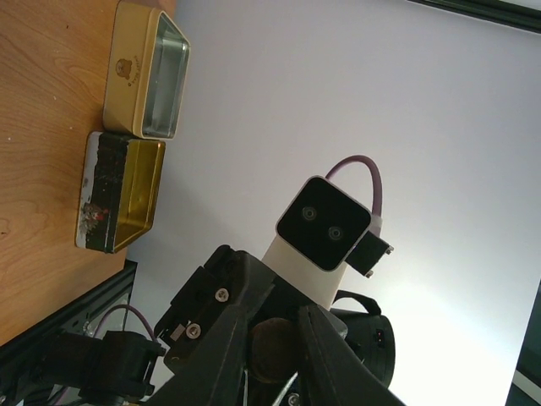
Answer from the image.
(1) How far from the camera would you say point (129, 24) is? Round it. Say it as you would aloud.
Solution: Seventeen inches.
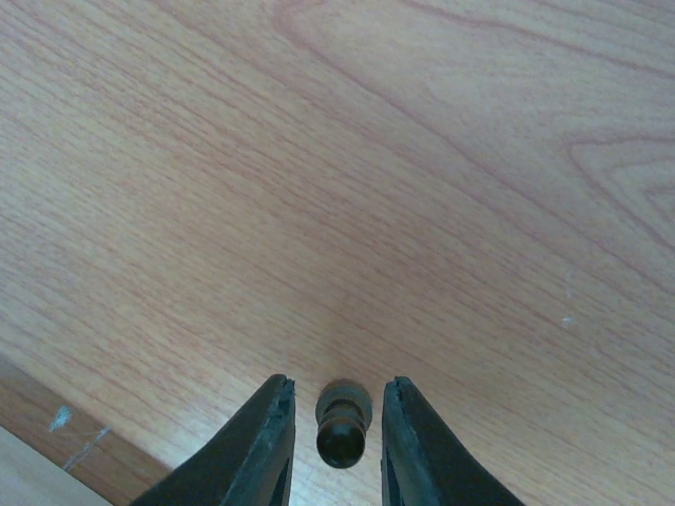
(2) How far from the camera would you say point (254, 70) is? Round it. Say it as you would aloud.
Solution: Five inches.
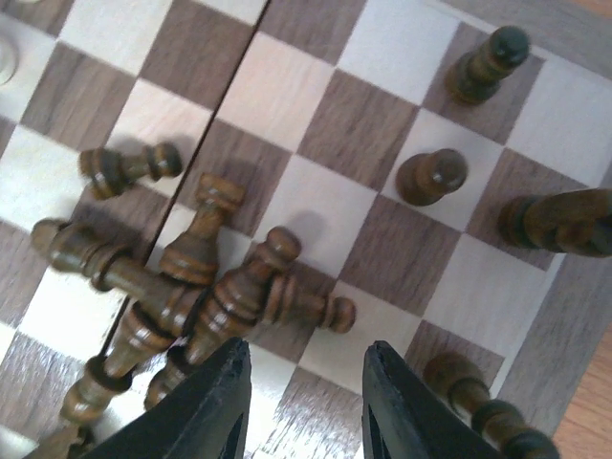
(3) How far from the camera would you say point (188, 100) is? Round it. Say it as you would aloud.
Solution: Five inches.
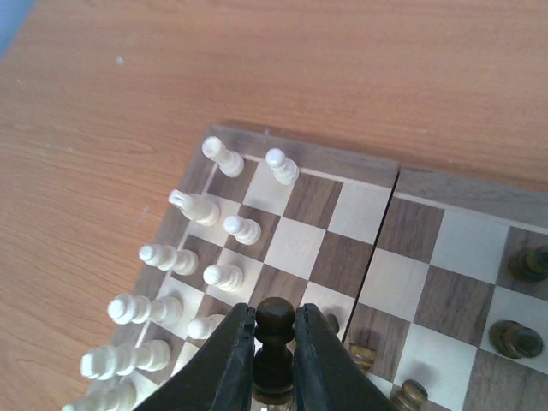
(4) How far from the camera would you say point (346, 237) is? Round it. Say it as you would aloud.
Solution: Seven inches.
